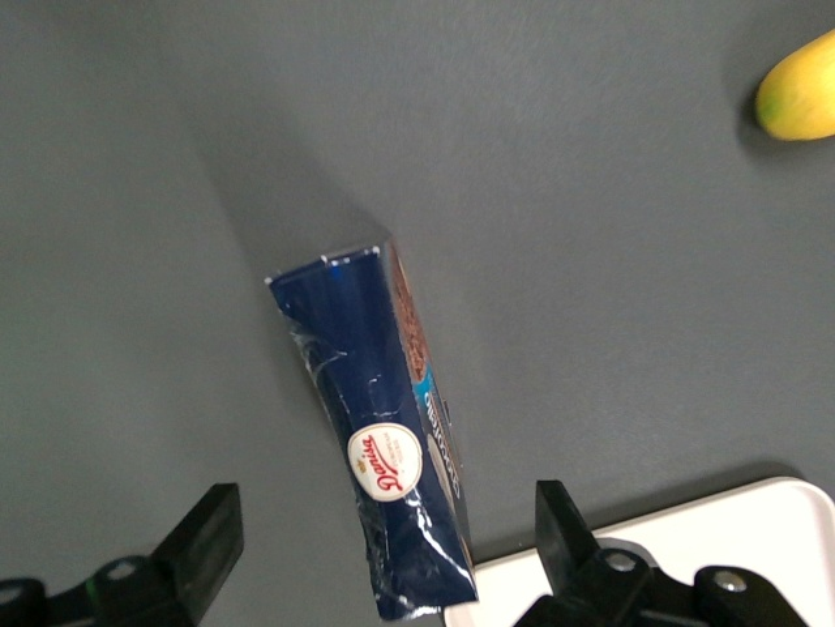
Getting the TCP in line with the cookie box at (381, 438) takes 0.1cm to the left and 1.5cm up.
